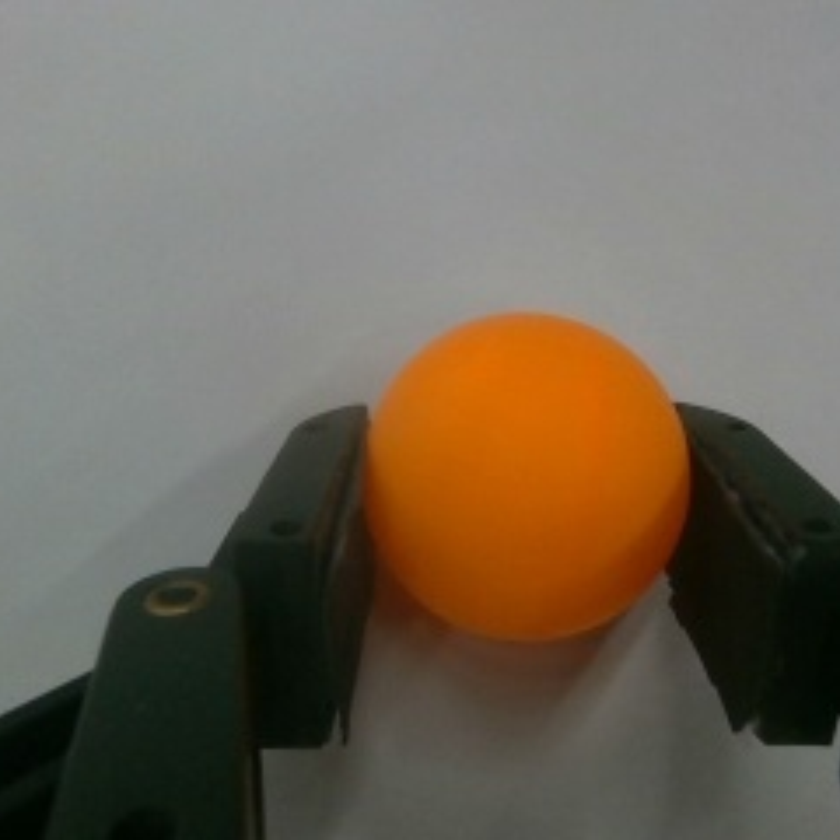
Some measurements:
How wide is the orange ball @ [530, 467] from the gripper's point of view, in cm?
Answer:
3.2 centimeters
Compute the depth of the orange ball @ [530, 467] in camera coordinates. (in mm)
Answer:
68 millimeters
